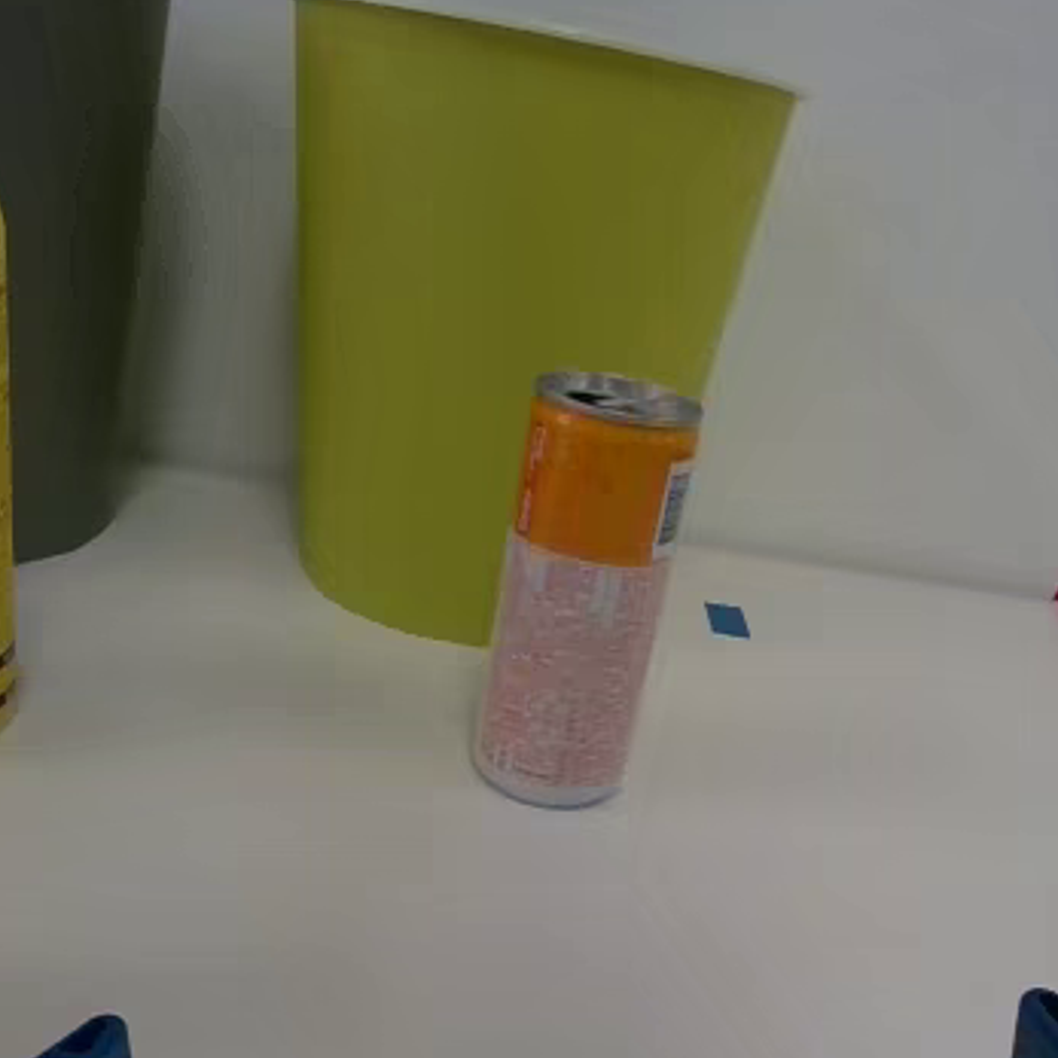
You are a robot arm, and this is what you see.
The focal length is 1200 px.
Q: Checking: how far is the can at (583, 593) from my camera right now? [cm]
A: Relative to the camera, the can at (583, 593) sits at a depth of 35.9 cm.
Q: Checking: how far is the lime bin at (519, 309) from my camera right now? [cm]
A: Relative to the camera, the lime bin at (519, 309) sits at a depth of 42.7 cm.
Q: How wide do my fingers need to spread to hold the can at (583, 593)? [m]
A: The physical width of the can at (583, 593) comes out to 0.051 m.
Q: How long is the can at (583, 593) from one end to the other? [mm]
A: A ruler laid along the can at (583, 593) would read about 139 mm.
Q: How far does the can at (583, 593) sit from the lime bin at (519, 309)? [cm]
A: Taking depth into account, the lime bin at (519, 309) and the can at (583, 593) are 12.9 cm apart.
